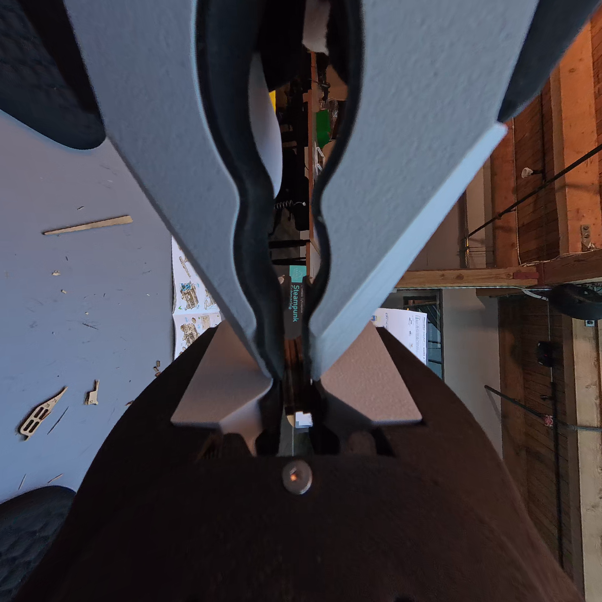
**From the camera, how far is point 435,257 (metres)? Roughly is fine.**
4.6 meters.

**How far off is point 430,339 from whoever took this picture (metres)? Roughly is fine.**
4.1 meters.

**How far into the scene is point 23,365, counting from the camera (metres)? Roughly is fine.**
0.2 meters.

**Along the viewing direction, how far away is point 580,180 (metres)? Roughly is fine.**
2.6 meters.

**Could you estimate how far point 443,293 is from the camera (metres)? Roughly is fine.**
4.0 meters.

**Tell me if point 275,342 is nearer to the camera than 0.049 meters. True or false?**
False.

